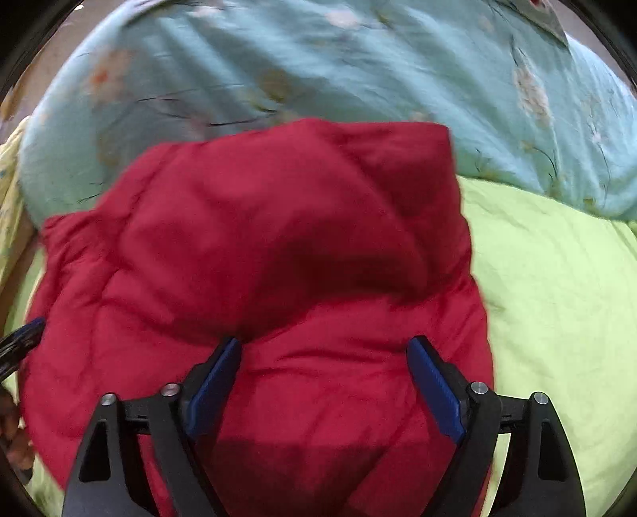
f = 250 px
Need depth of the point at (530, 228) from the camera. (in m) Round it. The camera is 0.20 m from the point at (530, 228).
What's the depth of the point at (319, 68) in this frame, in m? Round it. Close to 0.17 m.
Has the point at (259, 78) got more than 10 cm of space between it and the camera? yes
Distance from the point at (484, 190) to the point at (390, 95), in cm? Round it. Best guess: 15 cm.
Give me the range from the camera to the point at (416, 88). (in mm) The depth is 177 mm.
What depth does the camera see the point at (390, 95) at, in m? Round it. Close to 0.18 m.
